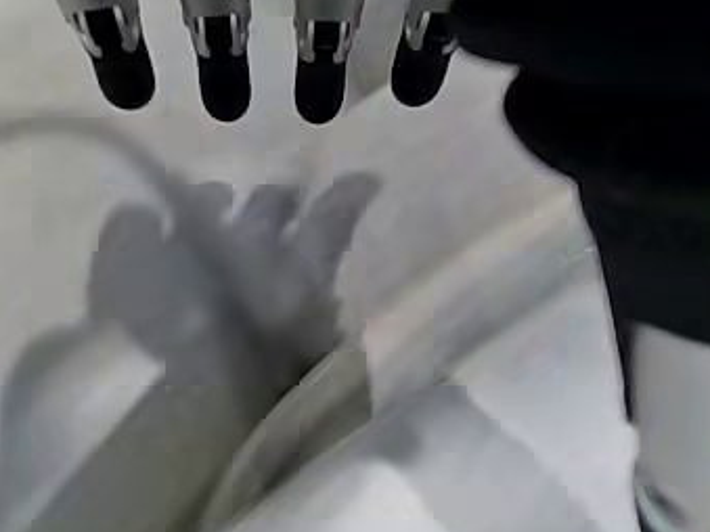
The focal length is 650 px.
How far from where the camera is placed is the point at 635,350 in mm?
72

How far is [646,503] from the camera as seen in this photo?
8.2cm

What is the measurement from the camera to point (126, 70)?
148 millimetres

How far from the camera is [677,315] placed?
65mm

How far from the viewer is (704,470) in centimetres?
7.5

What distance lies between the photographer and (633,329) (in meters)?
0.071

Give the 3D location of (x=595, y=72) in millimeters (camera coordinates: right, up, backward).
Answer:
(19, 15, -53)

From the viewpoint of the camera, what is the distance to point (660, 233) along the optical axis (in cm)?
6.0

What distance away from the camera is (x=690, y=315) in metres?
0.064

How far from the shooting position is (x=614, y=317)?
73 millimetres
